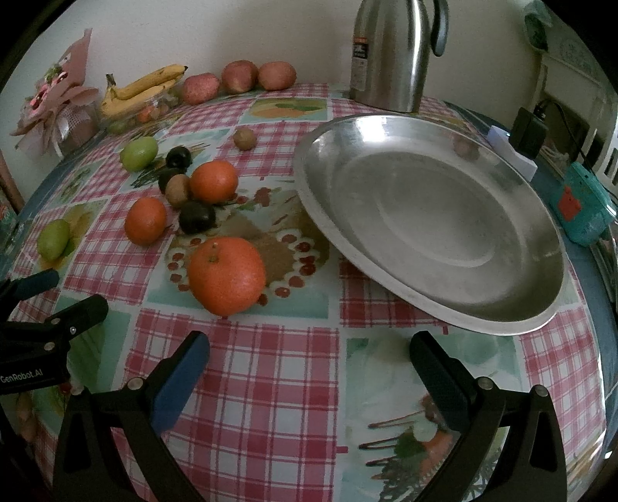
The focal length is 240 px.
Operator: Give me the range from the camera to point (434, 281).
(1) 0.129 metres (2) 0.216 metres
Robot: (1)
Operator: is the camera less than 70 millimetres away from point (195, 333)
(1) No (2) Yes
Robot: (1)
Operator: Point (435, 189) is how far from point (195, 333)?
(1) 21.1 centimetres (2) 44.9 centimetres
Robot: (1)
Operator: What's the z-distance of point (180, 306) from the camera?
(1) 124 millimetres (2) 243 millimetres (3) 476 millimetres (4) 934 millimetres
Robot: (1)
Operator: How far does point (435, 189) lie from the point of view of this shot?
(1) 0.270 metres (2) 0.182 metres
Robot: (2)
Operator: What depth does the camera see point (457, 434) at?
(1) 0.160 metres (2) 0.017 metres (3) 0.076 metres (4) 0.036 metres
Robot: (3)
